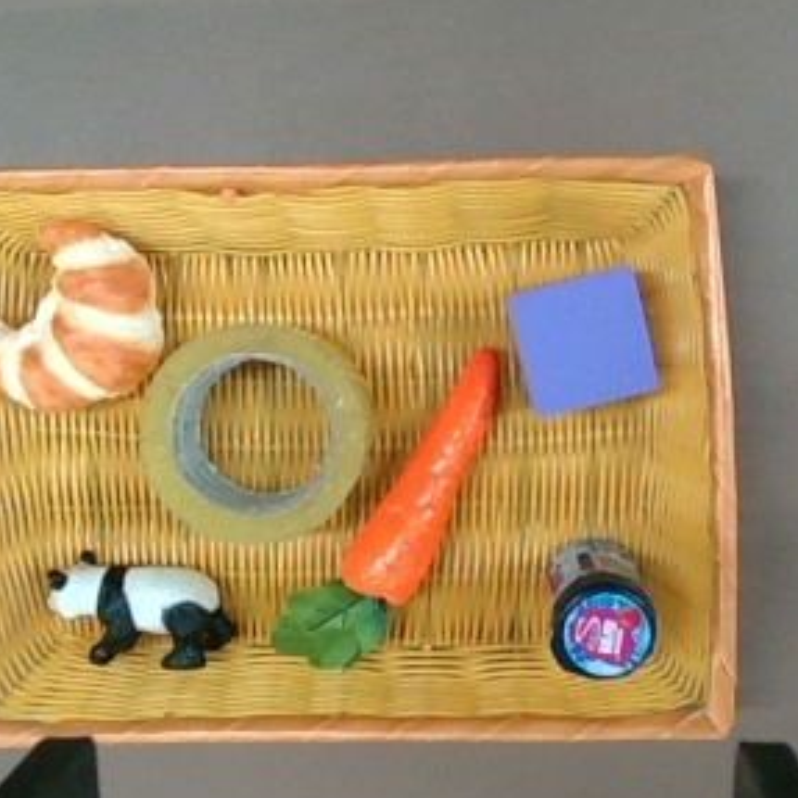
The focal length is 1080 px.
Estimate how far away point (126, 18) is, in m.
0.568
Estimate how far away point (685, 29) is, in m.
0.565
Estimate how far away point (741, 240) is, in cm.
57.4
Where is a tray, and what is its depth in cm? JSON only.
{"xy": [312, 182], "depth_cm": 51.5}
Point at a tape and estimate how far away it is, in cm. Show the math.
Location: (171, 440)
Edges: (142, 456), (371, 411)
Apparent size = sqrt((371 - 142)^2 + (456 - 411)^2) = 233 px
Real size ≈ 11.7 cm
Depth = focal length * real size / apparent size = 1080 * 11.7 / 233 = 54.2 cm
